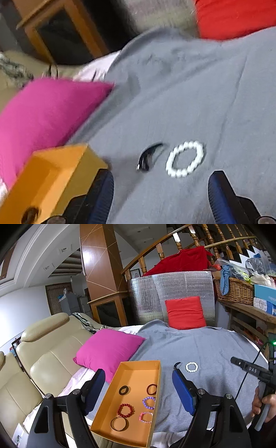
(1) Along the viewing direction, how far away is the point at (x=60, y=102)?
Solution: approximately 65.0 cm
(2) Depth of the point at (x=193, y=145) from the viewer?
Solution: approximately 38.5 cm
(3) is the point at (x=253, y=222) nearer to camera compared to the point at (x=69, y=21)
Return a boolean.
Solution: true
